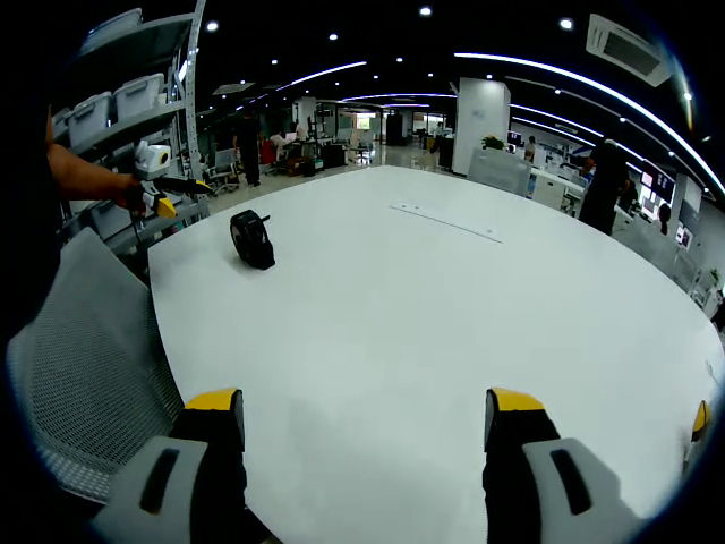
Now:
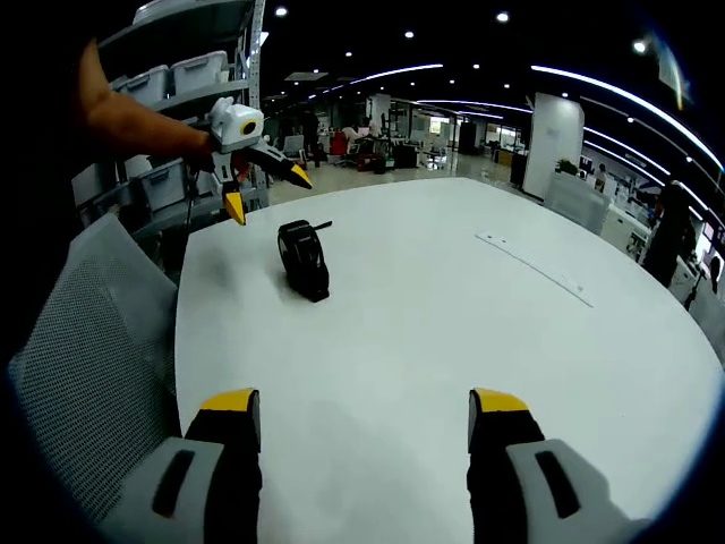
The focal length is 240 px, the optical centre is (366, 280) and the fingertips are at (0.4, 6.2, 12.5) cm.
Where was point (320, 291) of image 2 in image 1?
[266, 260]
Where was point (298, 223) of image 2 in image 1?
[245, 212]
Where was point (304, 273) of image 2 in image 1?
[253, 250]
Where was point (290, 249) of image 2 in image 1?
[242, 232]
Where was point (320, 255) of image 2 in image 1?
[264, 234]
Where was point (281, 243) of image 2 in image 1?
[234, 229]
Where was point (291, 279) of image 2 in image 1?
[244, 258]
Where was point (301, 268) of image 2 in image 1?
[251, 245]
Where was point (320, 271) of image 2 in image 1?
[265, 245]
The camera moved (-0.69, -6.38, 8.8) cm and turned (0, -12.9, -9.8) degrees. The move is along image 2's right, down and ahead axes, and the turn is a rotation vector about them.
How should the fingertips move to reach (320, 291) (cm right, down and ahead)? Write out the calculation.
Match in image 1: (266, 260)
Lens distortion: small
With the camera's turn undone = (266, 260) rotated by (0, 12.9, 9.8) degrees = (329, 250)
Parallax in y = 250 - 291 = -41 px
Pixels from centre = 250 - 280 = -30 px
Depth = (focal length * move down - pixels from centre * move ahead) / parallax = (240 * (-6.38) - (-30) * 8.8) / (-41) = (-1531.2 - (-264)) / (-41) = -1267.2 / (-41) = 30.9 cm
Right of the camera = (x - centre x) * depth / focal length = (320 - 366) * 30.9 / 240 = -5.9 cm
Down from the camera = (y - centre y) * depth / focal length = (291 - 280) * 30.9 / 240 = 1.4 cm
Offset = (right, down, depth) - fingertips = (-5.9, 1.4, 30.9) - (0.4, 6.2, 12.5) = (-6.3, -4.8, 18.4) cm
Would the fingertips close on that exact spot? no
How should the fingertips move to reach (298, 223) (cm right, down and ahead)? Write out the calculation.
Match in image 1: (245, 212)
Lens distortion: too large to triangulate
Estimated depth ≈ 30.0 cm
Right of the camera ≈ -8.9 cm
Down from the camera ≈ -7.5 cm
Offset = (right, down, depth) - fingertips = (-8.9, -7.5, 30.0) - (0.4, 6.2, 12.5) = (-9.3, -13.7, 17.5) cm
Would the fingertips close on that exact spot? no
